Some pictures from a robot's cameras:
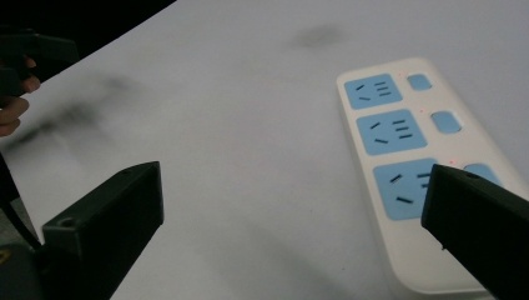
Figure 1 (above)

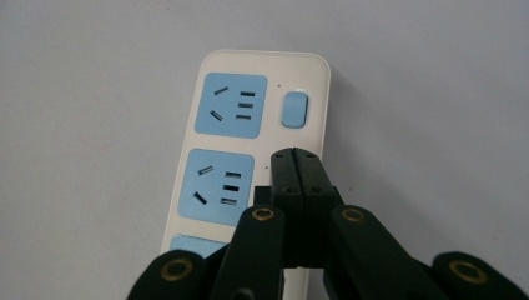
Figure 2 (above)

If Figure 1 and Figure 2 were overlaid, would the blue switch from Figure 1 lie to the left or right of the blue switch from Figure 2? right
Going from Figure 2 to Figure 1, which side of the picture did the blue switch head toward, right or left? right
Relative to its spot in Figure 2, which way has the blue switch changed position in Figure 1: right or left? right
